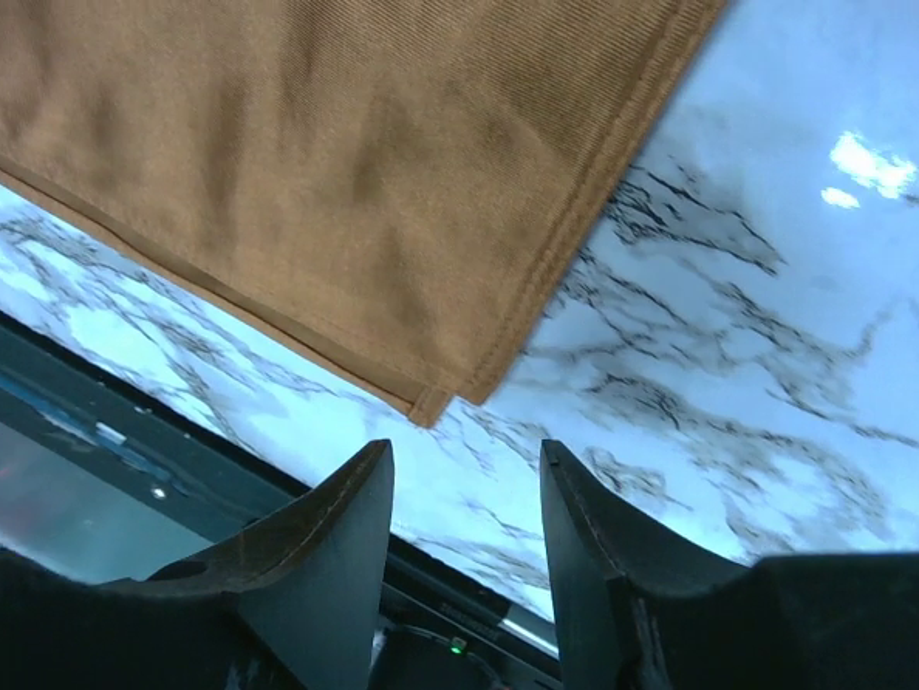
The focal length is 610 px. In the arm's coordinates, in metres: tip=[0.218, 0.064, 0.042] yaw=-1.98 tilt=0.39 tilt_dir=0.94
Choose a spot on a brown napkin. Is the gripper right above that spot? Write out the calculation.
Brown napkin: pixel (378, 177)
Where the gripper would land: (510, 370)
Gap right in the image ~ -0.034 m
Gap up in the image ~ 0.053 m
Image right, in the arm's axes = (cos(yaw), sin(yaw)) = (cos(-1.98), sin(-1.98)) = (-0.398, -0.917)
Image up, in the arm's axes = (-sin(yaw), cos(yaw)) = (0.917, -0.398)
Move = gap right * image right + gap up * image up = -0.034 * (-0.398, -0.917) + 0.053 * (0.917, -0.398) = (0.062, 0.010) m
New position = tip + move = (0.218, 0.064) + (0.062, 0.010) = (0.280, 0.074) m
Length of the move = sqrt(0.062**2 + 0.010**2) = 0.063 m
Lined up (within 0.02 m)? 0.063 >= 0.02, so no
